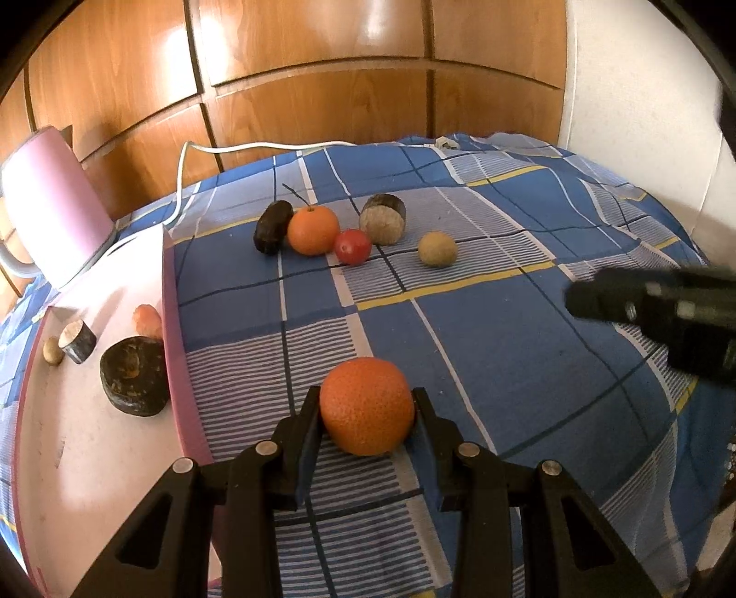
With the camera as the reference point, is the dark round fruit at pixel (x=134, y=376) farther or closer than the red fruit at pixel (x=353, y=247)?
Closer.
When the dark oval fruit at pixel (x=273, y=226) is moved to the dark round fruit at pixel (x=134, y=376), does it go right or left in the photo?
Left.
What vertical direction in the picture is the dark round fruit at pixel (x=134, y=376) from the red fruit at pixel (x=353, y=247), up or down?
Down.
Which is true of the tan round fruit at pixel (x=437, y=248) compared with the dark round fruit at pixel (x=134, y=376): it is farther from the camera, or it is closer to the camera?
Farther.
Toward which side of the frame must the dark oval fruit at pixel (x=273, y=226) be moved to get to the tan round fruit at pixel (x=437, y=248)? Say left or right.
Right.
To get to the brown cut fruit at pixel (x=382, y=224) in this view, which way must the dark round fruit at pixel (x=134, y=376) slide, left or right?
Right.
Relative to the red fruit at pixel (x=353, y=247), where is the brown cut fruit at pixel (x=382, y=224) along the camera's left/right, up/down and forward/back axes?
2.1 cm to the right, then 2.1 cm up, then 1.3 cm forward.
Hey, quick question: would the red fruit at pixel (x=353, y=247) be too wide for the gripper if the fingers open to 1.3 cm? Write 1 for yes and 0 for no.
1
